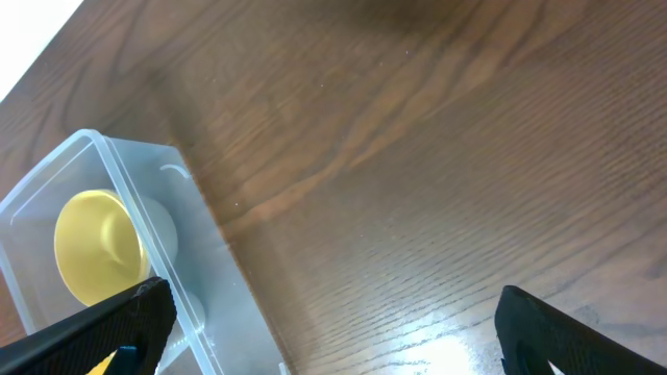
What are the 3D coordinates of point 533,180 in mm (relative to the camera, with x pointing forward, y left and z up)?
(250, -151, 4)

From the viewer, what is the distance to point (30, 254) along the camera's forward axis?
33.2cm

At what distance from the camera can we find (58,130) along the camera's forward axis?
430mm

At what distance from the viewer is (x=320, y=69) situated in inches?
11.88

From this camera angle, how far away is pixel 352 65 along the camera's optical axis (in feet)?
0.955

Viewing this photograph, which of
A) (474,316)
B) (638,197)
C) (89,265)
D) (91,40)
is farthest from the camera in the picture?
(91,40)

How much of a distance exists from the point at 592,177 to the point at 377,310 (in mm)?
196

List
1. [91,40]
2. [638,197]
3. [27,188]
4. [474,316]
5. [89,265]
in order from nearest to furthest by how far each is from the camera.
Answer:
[638,197], [474,316], [27,188], [89,265], [91,40]

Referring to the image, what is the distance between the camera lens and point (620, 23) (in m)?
0.226

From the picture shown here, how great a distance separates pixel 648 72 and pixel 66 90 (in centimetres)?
57.8

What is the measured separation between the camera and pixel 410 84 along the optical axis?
0.276 m

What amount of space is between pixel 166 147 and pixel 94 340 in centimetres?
32.9

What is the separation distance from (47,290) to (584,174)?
1.588 feet

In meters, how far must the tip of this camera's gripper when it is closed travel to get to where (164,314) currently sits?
0.047

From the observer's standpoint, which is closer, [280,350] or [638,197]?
[638,197]

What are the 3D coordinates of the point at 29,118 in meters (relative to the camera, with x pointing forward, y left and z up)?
(0.449, 0.403, 0.091)

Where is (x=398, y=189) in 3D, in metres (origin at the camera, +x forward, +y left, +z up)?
(0.286, -0.057, -0.002)

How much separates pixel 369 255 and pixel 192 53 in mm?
271

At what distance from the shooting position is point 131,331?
0.264 ft

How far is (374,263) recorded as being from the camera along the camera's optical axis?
0.298m

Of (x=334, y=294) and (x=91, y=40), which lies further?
(x=91, y=40)

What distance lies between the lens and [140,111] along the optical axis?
379 mm

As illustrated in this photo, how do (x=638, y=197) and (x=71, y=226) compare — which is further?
(x=71, y=226)

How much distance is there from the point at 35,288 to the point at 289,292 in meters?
0.246

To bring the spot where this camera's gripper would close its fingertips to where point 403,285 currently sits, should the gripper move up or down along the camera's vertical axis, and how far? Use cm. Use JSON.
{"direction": "down", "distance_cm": 5.1}

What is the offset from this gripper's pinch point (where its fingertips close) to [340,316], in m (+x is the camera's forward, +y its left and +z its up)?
(0.218, -0.009, -0.086)

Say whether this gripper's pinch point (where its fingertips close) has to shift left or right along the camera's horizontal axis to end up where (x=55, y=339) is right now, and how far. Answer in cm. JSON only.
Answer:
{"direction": "left", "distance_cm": 5.3}
